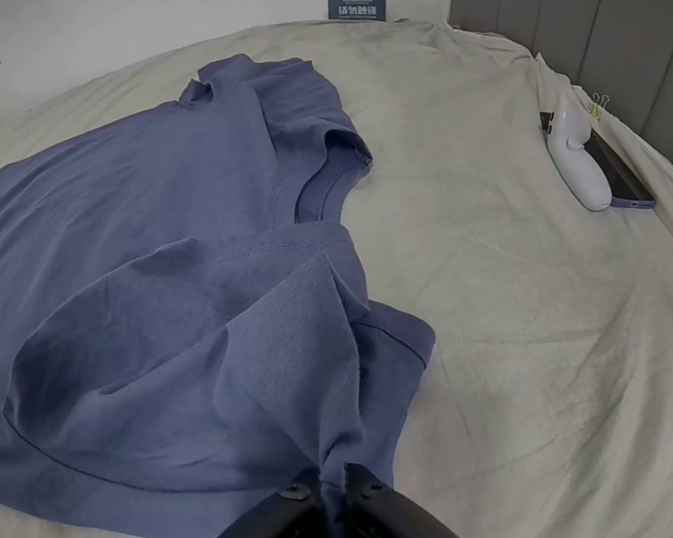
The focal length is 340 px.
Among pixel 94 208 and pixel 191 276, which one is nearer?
pixel 191 276

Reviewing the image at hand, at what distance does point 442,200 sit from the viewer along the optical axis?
236 millimetres

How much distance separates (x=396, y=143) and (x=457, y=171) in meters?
0.060

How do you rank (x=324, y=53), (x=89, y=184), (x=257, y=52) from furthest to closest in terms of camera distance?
(x=257, y=52)
(x=324, y=53)
(x=89, y=184)

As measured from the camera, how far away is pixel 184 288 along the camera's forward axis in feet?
0.574

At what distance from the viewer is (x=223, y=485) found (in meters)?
0.125

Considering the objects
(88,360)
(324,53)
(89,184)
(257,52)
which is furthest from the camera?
(257,52)

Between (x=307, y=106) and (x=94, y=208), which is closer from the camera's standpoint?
(x=94, y=208)

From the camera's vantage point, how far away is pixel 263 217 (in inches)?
8.80

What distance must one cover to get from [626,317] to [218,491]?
26.2 centimetres

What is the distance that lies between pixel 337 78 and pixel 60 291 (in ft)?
1.285

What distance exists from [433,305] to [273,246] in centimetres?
9.6

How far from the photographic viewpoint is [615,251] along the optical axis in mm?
204

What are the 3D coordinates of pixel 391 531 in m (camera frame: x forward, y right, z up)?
(0.059, 0.013, -0.058)

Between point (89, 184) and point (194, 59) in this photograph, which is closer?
point (89, 184)

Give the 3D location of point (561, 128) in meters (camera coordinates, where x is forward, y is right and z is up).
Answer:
(0.260, 0.212, 0.144)

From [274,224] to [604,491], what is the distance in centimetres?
25.0

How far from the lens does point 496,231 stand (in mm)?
216

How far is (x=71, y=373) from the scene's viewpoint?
148 mm

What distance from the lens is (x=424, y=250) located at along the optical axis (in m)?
0.206

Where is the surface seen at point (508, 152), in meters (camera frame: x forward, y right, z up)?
(0.278, 0.157, 0.113)

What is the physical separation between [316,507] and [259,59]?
24.87 inches

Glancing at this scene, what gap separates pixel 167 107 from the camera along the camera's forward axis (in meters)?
0.378
